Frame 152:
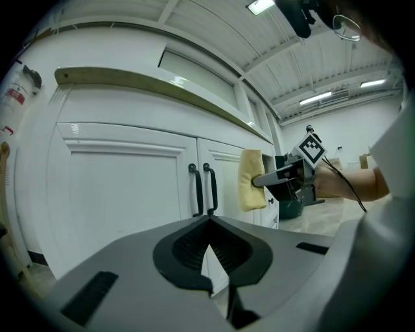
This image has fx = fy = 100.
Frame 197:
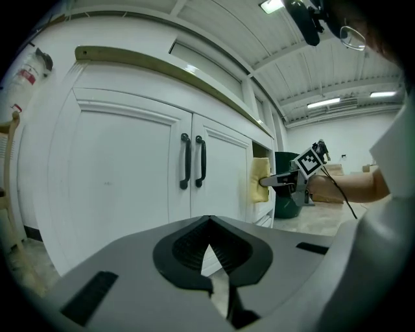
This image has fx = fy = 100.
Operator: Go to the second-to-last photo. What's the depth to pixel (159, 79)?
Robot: 14.5 cm
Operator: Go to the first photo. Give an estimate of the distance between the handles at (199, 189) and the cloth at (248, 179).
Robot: 11.9 cm
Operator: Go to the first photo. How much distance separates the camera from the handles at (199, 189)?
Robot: 19.3 cm
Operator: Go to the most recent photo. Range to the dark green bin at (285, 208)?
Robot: 85.6 cm
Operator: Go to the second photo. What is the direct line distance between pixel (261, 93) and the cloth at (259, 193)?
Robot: 316.4 cm
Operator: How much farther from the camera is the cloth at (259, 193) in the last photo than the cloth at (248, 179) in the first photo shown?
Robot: 7.3 cm
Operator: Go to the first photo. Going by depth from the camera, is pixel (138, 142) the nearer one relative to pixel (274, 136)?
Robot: yes
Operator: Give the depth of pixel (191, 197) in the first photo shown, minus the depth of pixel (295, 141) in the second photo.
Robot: -334.8 cm
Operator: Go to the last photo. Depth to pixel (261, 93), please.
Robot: 217.8 cm
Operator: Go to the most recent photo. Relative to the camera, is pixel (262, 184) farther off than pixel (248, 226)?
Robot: yes
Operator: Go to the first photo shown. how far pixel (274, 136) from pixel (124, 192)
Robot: 393.8 cm
